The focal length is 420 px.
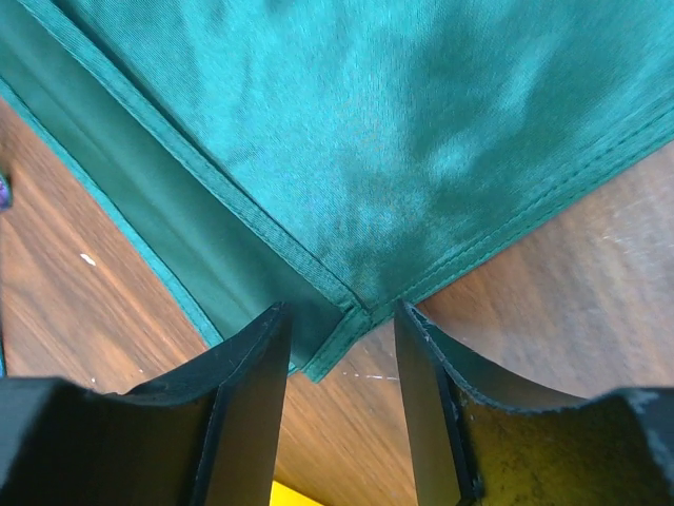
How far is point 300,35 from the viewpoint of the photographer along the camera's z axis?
0.128 meters

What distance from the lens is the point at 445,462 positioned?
0.237 feet

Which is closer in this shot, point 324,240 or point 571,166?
point 571,166

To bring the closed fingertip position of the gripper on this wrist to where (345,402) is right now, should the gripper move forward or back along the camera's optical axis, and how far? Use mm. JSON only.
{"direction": "forward", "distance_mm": 34}

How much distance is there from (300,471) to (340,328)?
0.100 m

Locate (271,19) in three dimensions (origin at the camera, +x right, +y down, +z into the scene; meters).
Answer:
(-0.023, -0.075, 0.129)

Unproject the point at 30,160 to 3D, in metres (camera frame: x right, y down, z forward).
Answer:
(-0.150, -0.047, 0.194)

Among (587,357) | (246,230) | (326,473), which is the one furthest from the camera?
(326,473)

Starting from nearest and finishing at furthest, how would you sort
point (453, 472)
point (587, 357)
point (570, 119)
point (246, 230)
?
1. point (453, 472)
2. point (570, 119)
3. point (587, 357)
4. point (246, 230)

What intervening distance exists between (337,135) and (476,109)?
0.145 ft

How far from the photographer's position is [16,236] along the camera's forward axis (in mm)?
221

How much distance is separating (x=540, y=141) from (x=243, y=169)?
0.329 ft

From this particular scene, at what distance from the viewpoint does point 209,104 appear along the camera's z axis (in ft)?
0.487

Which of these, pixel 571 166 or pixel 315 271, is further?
pixel 315 271

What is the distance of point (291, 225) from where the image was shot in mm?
156

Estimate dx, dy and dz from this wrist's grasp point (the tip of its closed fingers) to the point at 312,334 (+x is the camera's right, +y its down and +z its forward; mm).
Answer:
(-12, 12, 16)

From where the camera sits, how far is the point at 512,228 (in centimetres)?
12.7

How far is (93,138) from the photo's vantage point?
17.4 cm

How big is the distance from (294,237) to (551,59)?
0.099 metres

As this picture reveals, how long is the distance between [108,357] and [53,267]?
0.059 metres

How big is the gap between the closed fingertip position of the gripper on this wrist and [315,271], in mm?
20

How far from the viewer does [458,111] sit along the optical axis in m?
0.120

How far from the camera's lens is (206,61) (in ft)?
0.467

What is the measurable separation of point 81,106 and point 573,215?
0.189 m

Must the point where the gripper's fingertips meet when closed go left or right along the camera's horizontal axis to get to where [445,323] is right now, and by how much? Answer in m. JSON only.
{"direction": "right", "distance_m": 0.038}

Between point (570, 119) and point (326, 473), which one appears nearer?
point (570, 119)

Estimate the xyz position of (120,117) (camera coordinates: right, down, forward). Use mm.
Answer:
(-90, -57, 164)
